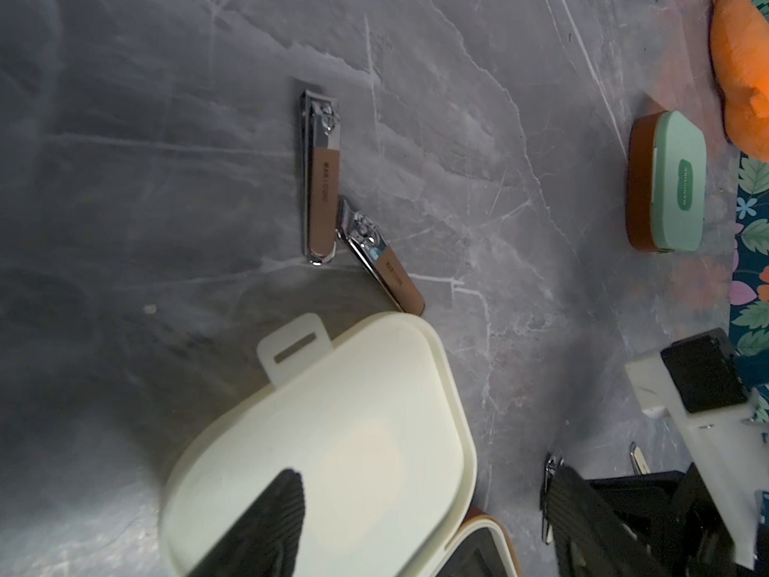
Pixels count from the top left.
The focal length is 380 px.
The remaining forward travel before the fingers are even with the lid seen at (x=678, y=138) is 270 millimetres.
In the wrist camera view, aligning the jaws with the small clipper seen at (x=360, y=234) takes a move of 28 millimetres to the left and 35 millimetres up.
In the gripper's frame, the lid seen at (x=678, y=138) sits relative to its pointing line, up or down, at 40 millimetres up.
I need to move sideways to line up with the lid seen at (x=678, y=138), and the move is 208 millimetres to the right.
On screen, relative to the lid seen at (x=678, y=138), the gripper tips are lower.
